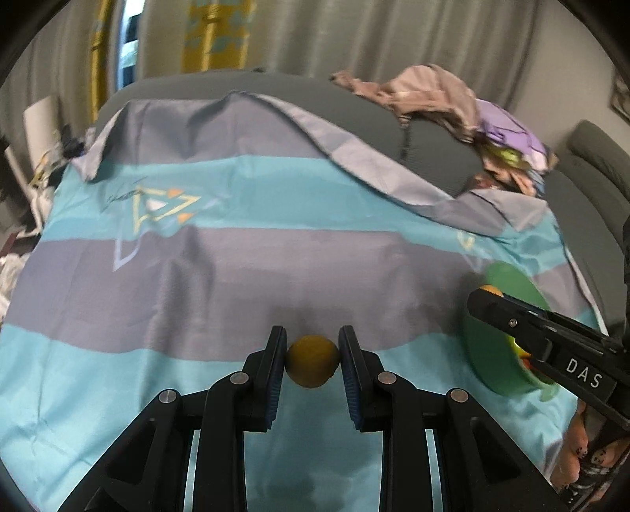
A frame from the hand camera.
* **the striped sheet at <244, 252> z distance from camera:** 29 centimetres.
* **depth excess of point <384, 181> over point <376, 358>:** 37 centimetres.
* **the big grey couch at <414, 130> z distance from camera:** 49 centimetres.
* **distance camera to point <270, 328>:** 24 centimetres.
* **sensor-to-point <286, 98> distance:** 40 centimetres.
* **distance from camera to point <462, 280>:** 34 centimetres.
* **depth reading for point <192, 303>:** 23 centimetres.
